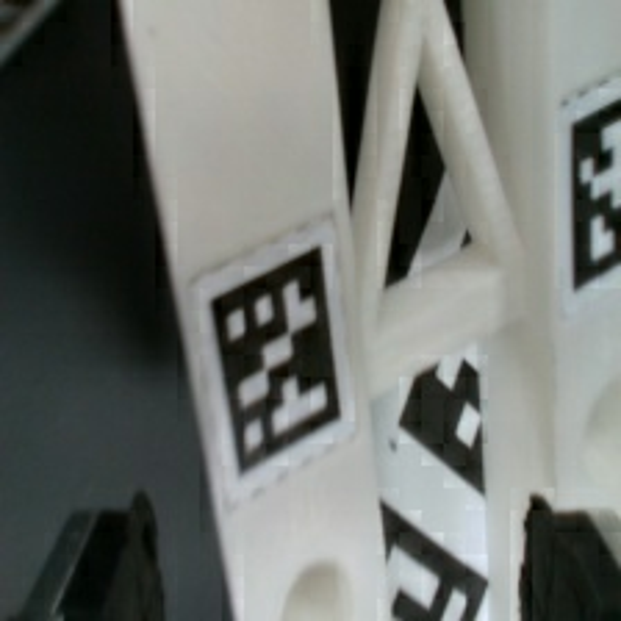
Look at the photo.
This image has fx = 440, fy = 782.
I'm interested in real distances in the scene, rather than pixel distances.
Straight-line distance, pixel (578, 306) to pixel (203, 572): 97mm.
Straight-line distance, pixel (503, 73) to pixel (200, 48): 65mm.
Straight-line distance, pixel (270, 259) to pixel (153, 234): 37mm.
From the camera's viewpoint, the closer of pixel (578, 306) and pixel (270, 259) is pixel (270, 259).
Between pixel (159, 109) and pixel (503, 73), the more distant from the lens is pixel (503, 73).
In this image, pixel (153, 234) is behind pixel (200, 48) by roughly 31mm.
